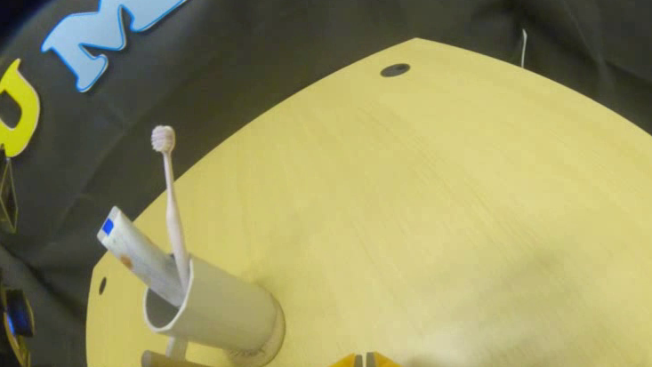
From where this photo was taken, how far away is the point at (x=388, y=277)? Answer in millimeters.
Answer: about 229 millimeters
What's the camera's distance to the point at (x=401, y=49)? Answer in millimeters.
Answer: about 583 millimeters
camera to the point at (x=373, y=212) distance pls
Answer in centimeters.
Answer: about 28.8 centimeters
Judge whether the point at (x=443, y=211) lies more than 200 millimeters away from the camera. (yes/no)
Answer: yes
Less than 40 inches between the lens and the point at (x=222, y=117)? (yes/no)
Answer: yes
